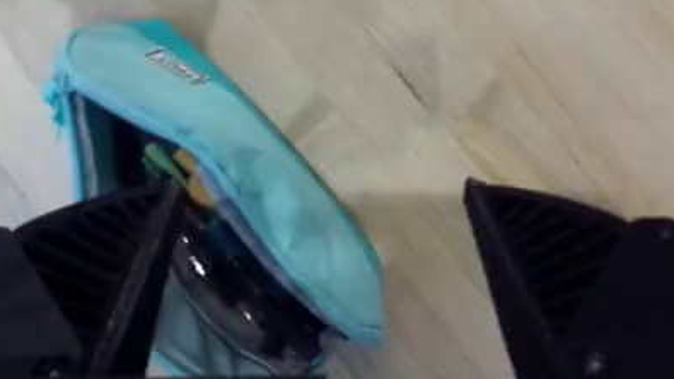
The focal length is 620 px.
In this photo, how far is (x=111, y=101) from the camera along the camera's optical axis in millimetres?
304

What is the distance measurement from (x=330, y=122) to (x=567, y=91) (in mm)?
143

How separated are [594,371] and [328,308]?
0.178 metres

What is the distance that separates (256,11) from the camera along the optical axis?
0.380 metres

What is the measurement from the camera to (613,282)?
151mm

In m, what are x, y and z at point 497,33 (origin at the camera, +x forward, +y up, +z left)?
(0.376, 0.095, -0.097)

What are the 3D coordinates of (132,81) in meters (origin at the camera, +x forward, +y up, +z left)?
(0.316, 0.056, 0.106)

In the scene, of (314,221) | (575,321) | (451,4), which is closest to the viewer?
(575,321)

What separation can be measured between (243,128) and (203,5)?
105mm

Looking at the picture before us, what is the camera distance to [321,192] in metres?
0.345

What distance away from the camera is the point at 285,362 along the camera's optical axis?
1.095 ft

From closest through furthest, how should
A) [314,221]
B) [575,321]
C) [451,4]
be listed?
[575,321], [314,221], [451,4]

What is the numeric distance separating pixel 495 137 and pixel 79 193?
0.235 meters

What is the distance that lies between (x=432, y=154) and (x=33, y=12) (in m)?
0.267

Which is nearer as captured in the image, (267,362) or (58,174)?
(267,362)

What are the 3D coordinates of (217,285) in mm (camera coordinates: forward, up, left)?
(340, -52, 65)

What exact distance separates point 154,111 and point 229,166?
0.157 ft

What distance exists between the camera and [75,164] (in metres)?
0.295

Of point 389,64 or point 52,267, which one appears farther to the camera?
point 389,64

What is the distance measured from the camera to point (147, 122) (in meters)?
0.307

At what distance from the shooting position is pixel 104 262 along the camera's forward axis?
16.4 cm

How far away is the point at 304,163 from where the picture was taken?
35.7cm

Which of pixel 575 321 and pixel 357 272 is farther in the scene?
pixel 357 272
